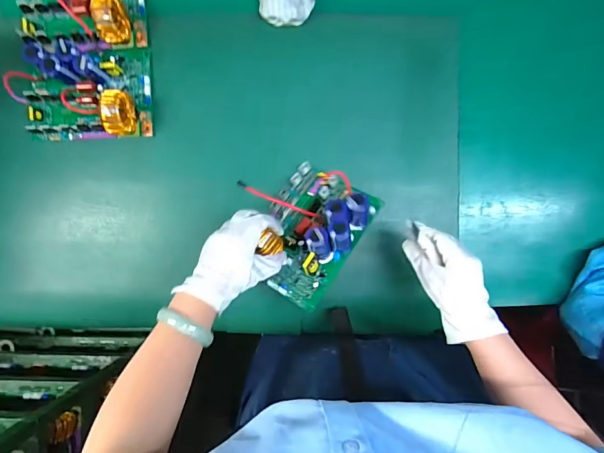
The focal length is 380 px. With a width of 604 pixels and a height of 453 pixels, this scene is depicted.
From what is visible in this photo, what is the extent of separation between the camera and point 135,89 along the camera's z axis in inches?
24.12

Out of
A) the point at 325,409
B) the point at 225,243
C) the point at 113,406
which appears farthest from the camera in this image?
the point at 225,243

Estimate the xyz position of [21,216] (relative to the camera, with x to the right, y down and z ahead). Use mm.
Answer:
(-460, -16, 622)

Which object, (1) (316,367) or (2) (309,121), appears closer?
(1) (316,367)

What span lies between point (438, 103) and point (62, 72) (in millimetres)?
577

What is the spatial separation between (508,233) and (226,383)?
1.808 feet

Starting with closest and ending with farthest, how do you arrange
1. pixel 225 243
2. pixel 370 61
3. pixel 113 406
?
pixel 113 406 → pixel 225 243 → pixel 370 61

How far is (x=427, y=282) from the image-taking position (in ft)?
1.506

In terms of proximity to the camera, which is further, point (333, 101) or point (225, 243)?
point (333, 101)

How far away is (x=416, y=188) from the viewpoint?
60.4 centimetres

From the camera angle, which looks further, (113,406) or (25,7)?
(25,7)

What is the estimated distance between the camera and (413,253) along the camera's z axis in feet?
1.599

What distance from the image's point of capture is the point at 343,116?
592 millimetres

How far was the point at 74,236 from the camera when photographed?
0.618 m

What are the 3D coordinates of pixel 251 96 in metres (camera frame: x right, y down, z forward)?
(-0.082, -0.212, 0.618)

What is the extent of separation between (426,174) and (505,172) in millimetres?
130

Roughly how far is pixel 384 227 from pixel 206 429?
1.520 feet

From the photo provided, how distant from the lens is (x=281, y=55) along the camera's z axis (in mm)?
606

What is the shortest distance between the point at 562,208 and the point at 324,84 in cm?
43.1

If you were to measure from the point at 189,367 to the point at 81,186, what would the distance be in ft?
1.248

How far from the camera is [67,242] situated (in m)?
0.617

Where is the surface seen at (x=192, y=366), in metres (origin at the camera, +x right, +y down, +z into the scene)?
(-0.122, 0.155, 0.420)

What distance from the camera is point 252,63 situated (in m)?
0.612
